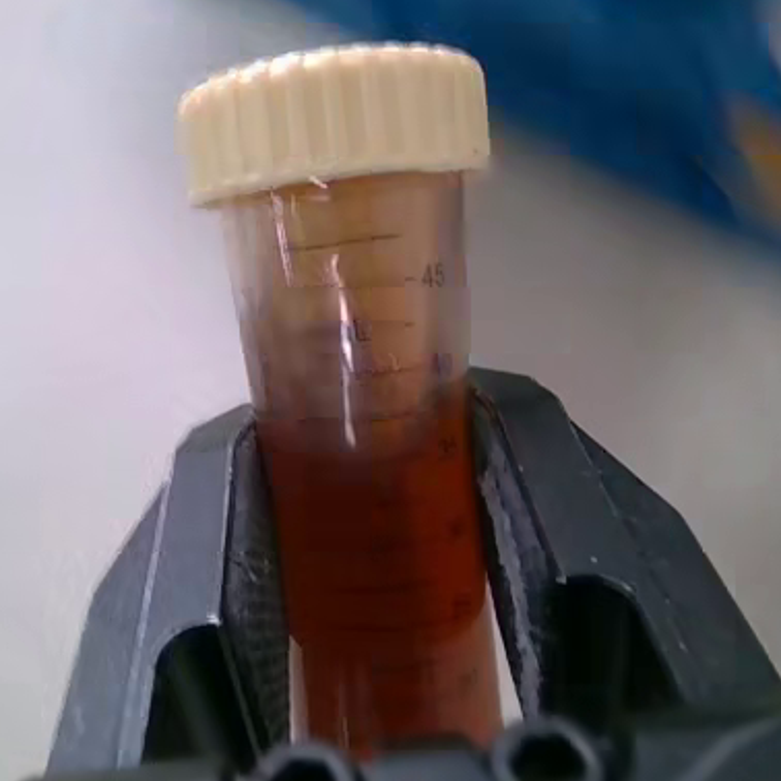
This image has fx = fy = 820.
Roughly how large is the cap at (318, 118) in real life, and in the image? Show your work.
True span ≈ 2.9 cm
Edge pixels: (183, 136), (484, 97)
Apparent span = √((484 − 183)² + (136 − 97)²) = 304 px
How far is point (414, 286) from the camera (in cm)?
7.6
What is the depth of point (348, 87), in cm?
7.1
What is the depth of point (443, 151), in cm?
7.4
